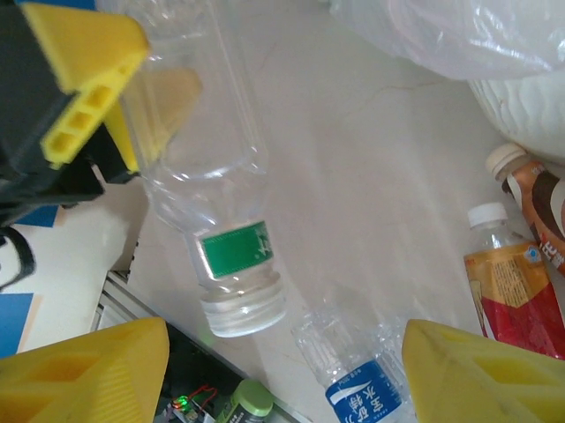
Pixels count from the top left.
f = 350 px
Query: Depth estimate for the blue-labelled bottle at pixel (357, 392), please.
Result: It's about 0.32 m away.
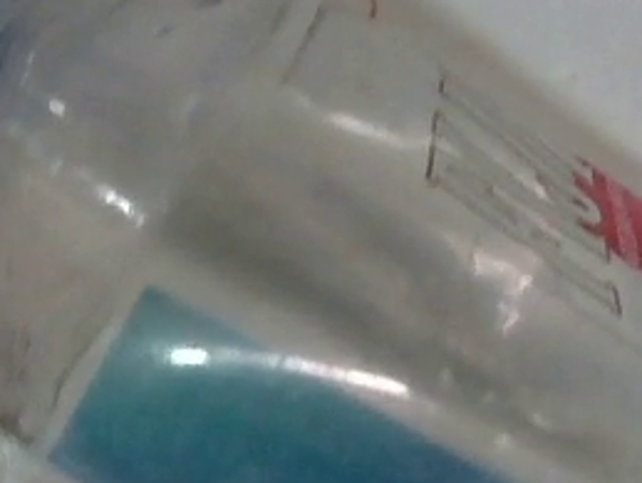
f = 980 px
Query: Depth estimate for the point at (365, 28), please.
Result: It's about 0.13 m away.
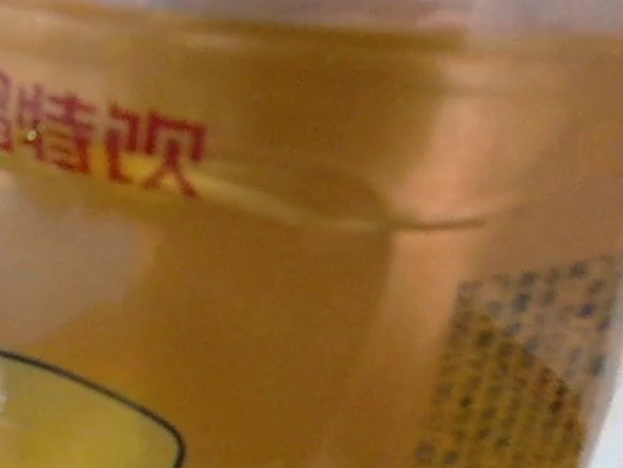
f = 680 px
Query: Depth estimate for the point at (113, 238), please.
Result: It's about 0.06 m away.
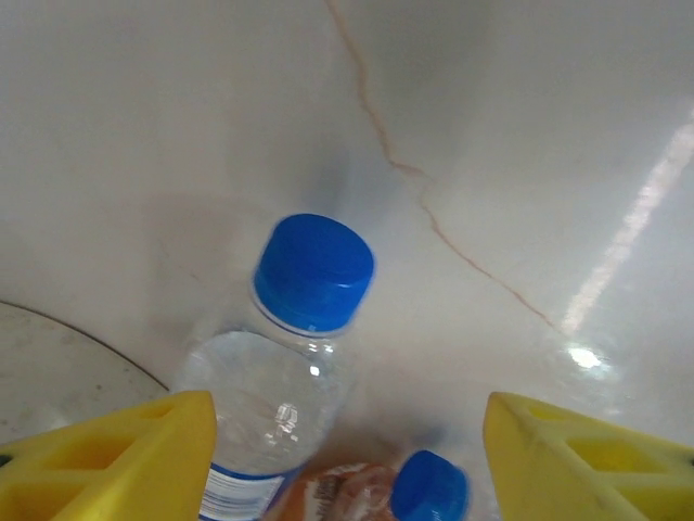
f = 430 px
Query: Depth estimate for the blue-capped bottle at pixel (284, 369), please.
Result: It's about 0.12 m away.
